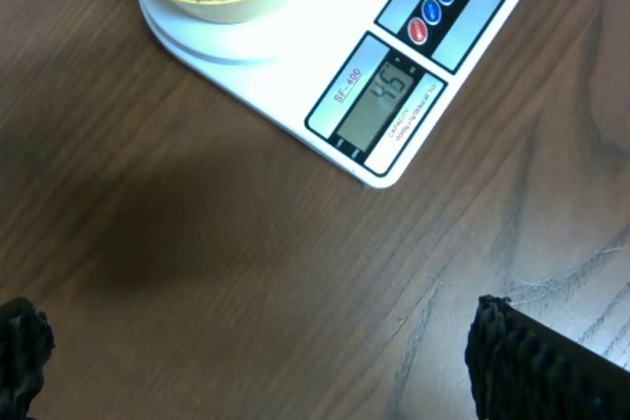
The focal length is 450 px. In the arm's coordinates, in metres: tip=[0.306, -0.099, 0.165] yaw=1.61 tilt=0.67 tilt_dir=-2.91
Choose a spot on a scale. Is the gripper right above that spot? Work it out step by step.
Scale: at (349, 65)
Where the gripper would land: (305, 289)
Offset right in the image ≈ 0.029 m
Offset up in the image ≈ 0.126 m
Image right, in the arm's axes = (cos(yaw), sin(yaw)) = (cos(1.61), sin(1.61)) = (-0.039, 0.999)
Image up, in the arm's axes = (-sin(yaw), cos(yaw)) = (-0.999, -0.039)
Move = offset right × image right + offset up × image up = 0.029 × (-0.039, 0.999) + 0.126 × (-0.999, -0.039) = (-0.127, 0.024) m
Goal = tip + move = (0.306, -0.099) + (-0.127, 0.024) = (0.179, -0.075) m
Length of the move = √((-0.127)² + 0.024²) = 0.129 m
Lined up (within 0.02 m)? 0.129 ≥ 0.02, so no
